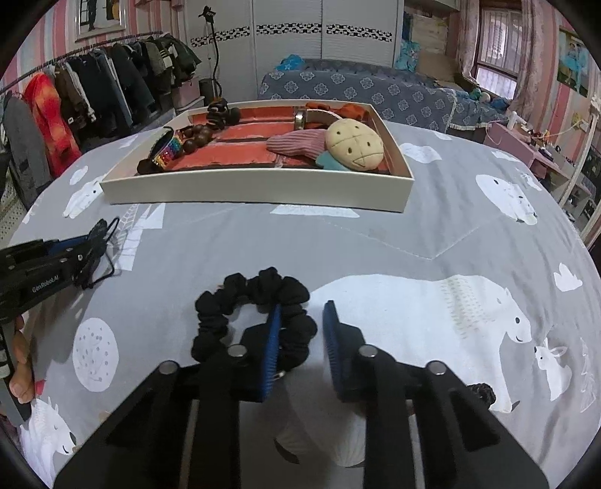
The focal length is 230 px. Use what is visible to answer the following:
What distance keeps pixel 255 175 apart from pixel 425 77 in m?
3.417

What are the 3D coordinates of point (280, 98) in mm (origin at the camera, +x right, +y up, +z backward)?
(-124, 904, -1206)

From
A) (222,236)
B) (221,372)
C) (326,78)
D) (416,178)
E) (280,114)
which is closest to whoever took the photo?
(221,372)

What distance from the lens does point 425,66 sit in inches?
84.89

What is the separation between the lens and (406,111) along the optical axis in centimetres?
120.3

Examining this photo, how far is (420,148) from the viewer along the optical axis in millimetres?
268

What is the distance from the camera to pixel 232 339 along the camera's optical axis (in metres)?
0.118

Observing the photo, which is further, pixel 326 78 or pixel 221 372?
pixel 326 78

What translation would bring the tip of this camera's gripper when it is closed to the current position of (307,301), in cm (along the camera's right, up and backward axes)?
(0.2, 0.4, -0.4)

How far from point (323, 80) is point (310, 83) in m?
0.083

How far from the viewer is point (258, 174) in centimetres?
17.1

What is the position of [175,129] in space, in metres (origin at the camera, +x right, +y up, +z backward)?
(-0.216, 0.202, -0.318)

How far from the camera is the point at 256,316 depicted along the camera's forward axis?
0.421ft

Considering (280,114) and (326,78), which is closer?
(280,114)

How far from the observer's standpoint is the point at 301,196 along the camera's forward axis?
0.185 metres

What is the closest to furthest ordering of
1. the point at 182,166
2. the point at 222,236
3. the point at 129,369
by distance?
the point at 129,369 < the point at 222,236 < the point at 182,166

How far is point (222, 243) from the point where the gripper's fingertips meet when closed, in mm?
80

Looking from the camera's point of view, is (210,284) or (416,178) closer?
(210,284)

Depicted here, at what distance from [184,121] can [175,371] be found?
422 millimetres

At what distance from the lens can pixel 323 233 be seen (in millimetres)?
170

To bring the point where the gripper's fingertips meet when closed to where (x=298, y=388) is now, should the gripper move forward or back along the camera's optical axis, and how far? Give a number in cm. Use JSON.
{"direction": "back", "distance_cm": 2.8}

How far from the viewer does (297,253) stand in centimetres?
15.8

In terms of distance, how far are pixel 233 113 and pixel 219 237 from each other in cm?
25.8

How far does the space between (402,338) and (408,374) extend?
51 millimetres

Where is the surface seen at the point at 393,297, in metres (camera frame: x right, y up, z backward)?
(0.056, -0.031, -0.132)

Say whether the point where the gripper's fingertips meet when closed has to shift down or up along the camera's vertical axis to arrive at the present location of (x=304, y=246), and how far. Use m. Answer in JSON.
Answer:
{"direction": "up", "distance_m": 0.036}
